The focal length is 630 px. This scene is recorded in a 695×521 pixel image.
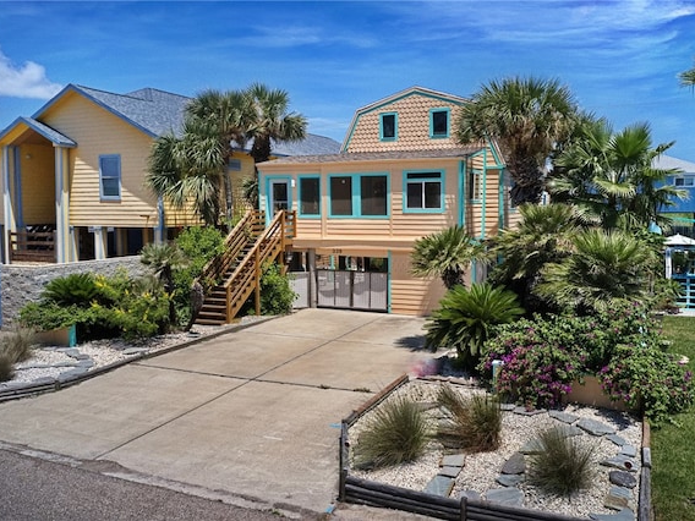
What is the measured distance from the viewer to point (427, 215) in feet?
64.5

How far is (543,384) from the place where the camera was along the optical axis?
32.3 ft

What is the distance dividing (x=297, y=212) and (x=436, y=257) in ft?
28.0

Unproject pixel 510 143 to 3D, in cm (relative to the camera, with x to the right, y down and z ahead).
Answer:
(446, -319, 1705)

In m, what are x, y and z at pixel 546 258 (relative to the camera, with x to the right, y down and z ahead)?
(4.21, -0.04, 13.22)

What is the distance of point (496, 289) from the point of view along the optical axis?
509 inches

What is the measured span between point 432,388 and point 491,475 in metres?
3.76

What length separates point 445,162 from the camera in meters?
19.1

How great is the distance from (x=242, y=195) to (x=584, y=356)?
17990 mm

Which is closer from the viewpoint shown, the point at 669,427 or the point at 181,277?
the point at 669,427

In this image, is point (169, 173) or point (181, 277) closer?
point (181, 277)

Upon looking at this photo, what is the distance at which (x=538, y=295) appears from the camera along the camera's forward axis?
1232 centimetres

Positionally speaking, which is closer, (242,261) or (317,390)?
(317,390)

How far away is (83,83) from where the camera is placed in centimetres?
2469

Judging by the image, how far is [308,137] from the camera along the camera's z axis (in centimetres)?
3554

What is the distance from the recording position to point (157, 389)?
11718 millimetres

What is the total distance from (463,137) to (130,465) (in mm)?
13461

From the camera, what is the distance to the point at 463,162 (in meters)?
18.9

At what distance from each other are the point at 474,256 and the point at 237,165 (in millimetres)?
14773

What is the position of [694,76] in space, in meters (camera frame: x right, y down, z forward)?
(10.81, -5.74, 19.34)

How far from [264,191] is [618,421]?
51.4ft

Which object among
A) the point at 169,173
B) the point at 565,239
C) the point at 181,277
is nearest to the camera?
the point at 565,239

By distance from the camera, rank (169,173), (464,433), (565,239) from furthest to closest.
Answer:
(169,173), (565,239), (464,433)
